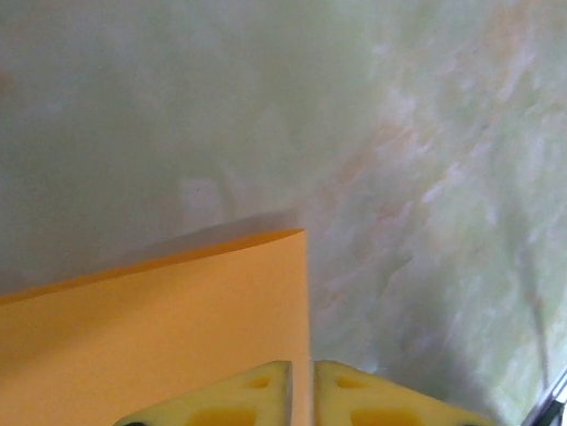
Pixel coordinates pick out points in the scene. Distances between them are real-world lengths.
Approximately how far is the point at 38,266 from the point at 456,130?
0.629 feet

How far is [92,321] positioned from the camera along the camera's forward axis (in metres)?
0.107

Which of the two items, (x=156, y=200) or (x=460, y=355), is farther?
(x=460, y=355)

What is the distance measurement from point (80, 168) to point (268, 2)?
0.244ft

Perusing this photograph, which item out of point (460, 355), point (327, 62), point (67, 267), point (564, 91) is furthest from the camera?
point (564, 91)

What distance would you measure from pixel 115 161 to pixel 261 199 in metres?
0.048

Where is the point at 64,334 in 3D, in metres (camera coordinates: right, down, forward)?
(-0.053, 0.029, 0.103)

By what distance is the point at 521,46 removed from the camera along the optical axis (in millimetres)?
248

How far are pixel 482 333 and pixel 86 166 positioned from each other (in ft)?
0.863

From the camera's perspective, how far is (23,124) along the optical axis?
95 millimetres

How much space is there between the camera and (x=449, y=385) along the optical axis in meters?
0.254

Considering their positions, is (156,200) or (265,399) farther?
(156,200)

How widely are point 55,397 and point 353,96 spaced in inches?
5.26

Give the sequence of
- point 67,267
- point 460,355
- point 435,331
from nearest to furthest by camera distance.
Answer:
point 67,267, point 435,331, point 460,355

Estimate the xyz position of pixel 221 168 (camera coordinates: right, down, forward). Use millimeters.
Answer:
(-19, -13, 129)

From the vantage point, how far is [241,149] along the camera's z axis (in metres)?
0.132

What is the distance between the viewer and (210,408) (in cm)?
7.1

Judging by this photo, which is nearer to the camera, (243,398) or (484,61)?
(243,398)

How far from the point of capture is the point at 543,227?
320 mm

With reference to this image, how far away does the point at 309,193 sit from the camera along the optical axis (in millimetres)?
153

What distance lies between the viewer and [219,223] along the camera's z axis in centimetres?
13.1

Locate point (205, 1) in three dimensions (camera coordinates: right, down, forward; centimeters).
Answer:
(-2.1, -5.8, 11.8)

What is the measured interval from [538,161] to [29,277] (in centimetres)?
31.0
